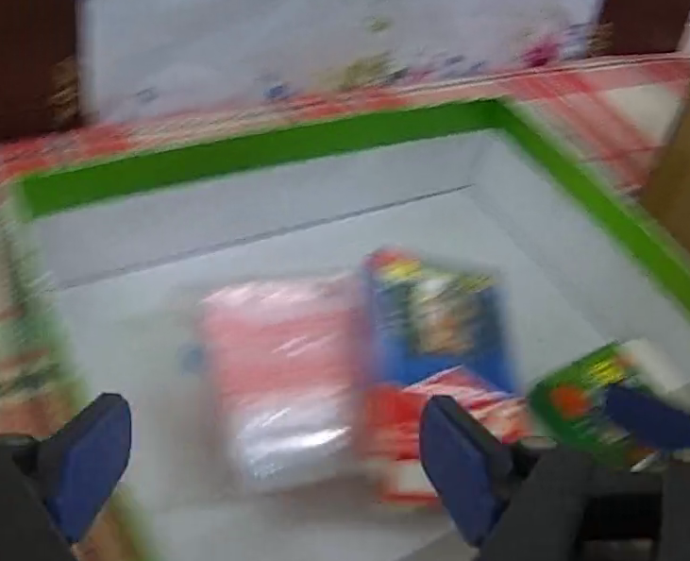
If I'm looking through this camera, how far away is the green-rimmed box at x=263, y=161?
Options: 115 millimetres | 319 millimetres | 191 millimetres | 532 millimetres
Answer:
319 millimetres
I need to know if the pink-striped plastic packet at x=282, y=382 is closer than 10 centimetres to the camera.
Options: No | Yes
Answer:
No
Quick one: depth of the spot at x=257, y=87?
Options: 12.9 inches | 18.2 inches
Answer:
18.2 inches
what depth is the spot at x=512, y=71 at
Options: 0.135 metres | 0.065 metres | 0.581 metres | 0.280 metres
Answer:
0.581 metres
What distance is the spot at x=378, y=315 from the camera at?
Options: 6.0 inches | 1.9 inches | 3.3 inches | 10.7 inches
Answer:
10.7 inches
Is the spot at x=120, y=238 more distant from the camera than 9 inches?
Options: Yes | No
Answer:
Yes
